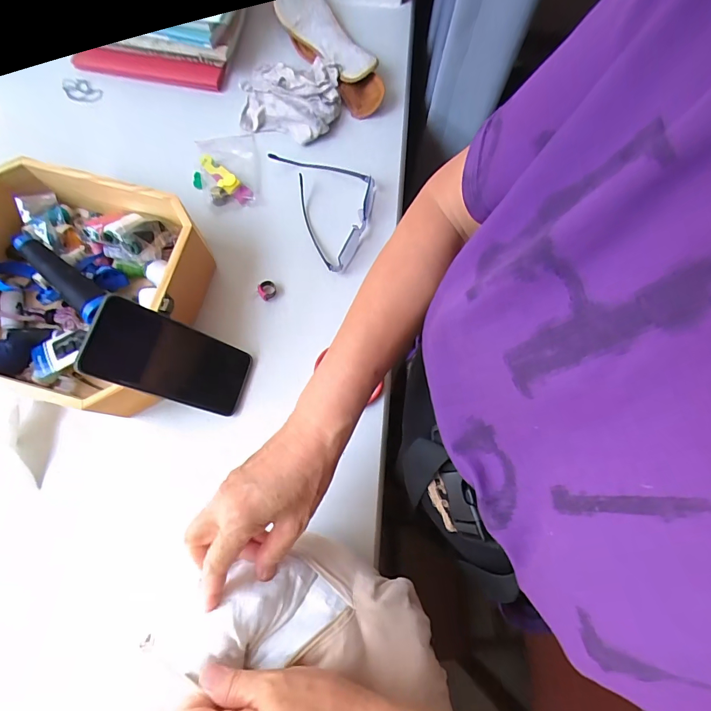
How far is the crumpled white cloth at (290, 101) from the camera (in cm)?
54.3
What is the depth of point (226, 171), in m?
0.52
